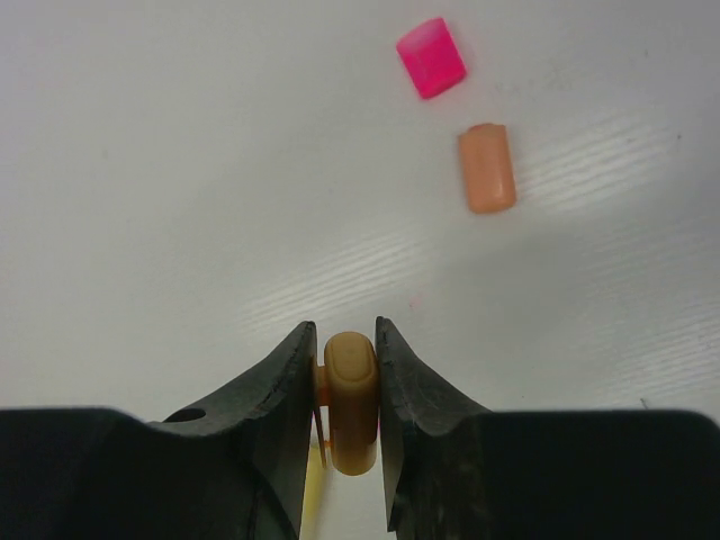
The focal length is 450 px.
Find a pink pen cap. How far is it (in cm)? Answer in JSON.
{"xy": [429, 53], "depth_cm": 22.6}
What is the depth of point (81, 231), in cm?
33.4
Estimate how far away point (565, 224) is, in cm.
22.3
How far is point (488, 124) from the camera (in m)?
0.22
